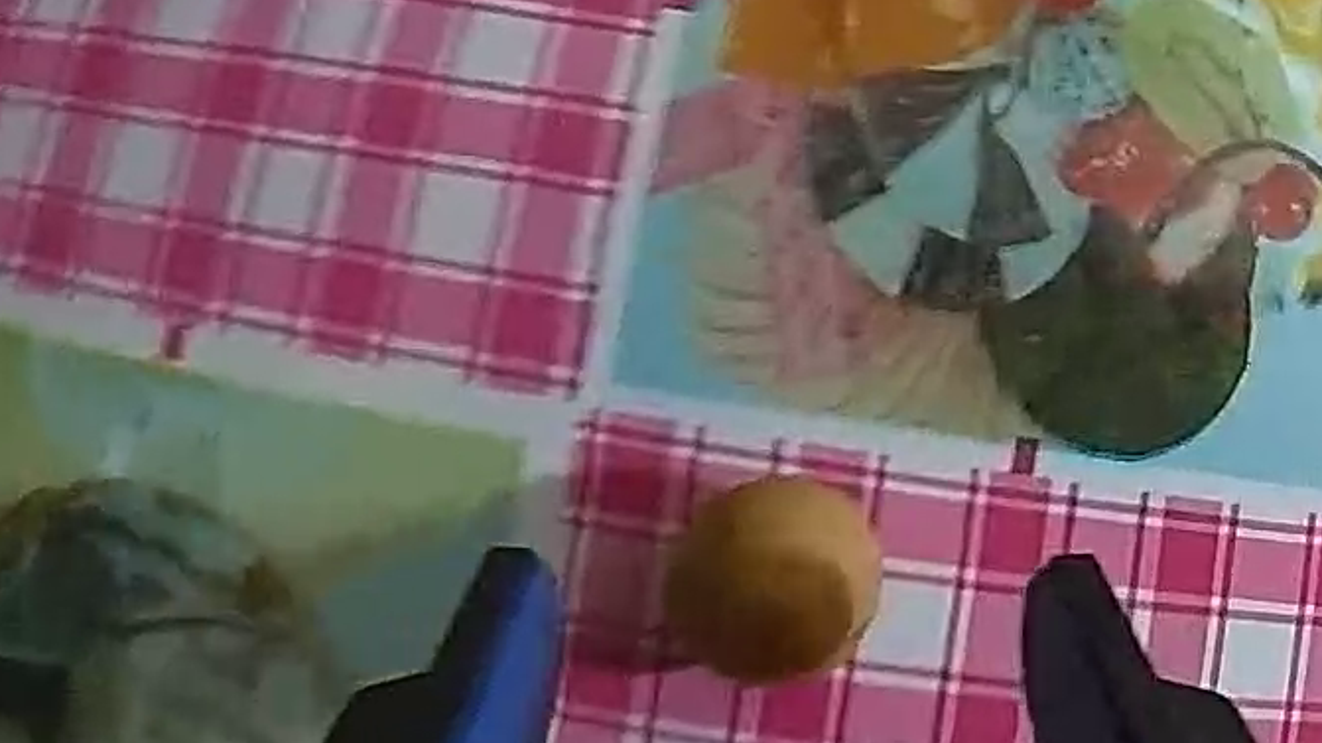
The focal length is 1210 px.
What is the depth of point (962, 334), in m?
0.17
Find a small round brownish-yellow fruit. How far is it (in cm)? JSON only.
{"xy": [775, 574], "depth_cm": 13.8}
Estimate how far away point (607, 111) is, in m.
0.17
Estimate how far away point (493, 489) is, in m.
0.16
